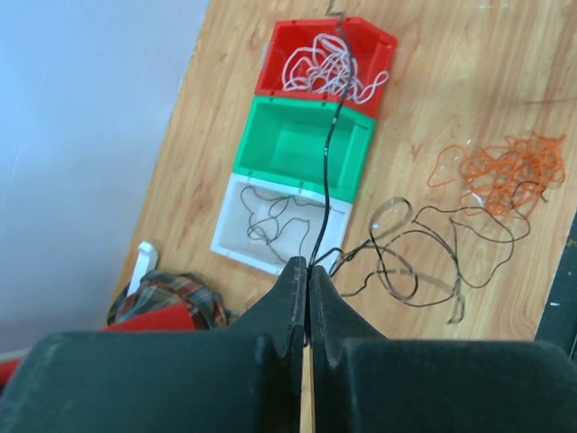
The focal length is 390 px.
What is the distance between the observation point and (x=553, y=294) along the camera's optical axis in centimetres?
42.5

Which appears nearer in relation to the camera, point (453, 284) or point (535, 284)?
point (535, 284)

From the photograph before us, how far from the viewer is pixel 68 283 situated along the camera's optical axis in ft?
2.35

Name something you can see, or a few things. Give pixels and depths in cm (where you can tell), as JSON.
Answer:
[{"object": "red bin", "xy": [278, 41], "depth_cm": 59.5}, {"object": "black cable", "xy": [326, 146]}, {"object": "white bin", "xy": [232, 236], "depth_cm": 60.1}]

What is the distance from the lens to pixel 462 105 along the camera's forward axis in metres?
0.51

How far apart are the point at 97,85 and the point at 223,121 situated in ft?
0.69

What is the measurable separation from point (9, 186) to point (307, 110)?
46.0cm

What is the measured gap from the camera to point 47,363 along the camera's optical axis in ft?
0.11

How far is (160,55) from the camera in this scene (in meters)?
0.74

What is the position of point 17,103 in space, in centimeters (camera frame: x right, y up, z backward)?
(-39.1, 16.4, -58.1)

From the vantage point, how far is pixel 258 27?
0.71 meters

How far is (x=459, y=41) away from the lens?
20.55 inches

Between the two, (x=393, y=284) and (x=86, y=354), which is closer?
(x=86, y=354)

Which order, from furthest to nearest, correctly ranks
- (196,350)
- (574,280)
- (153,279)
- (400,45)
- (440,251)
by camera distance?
(153,279) → (400,45) → (440,251) → (574,280) → (196,350)

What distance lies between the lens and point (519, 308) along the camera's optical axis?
0.44 m

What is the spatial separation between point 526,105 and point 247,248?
17.05 inches

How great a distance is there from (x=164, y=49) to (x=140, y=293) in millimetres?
451

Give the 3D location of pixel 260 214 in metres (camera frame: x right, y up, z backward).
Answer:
(-0.045, 0.004, -0.637)
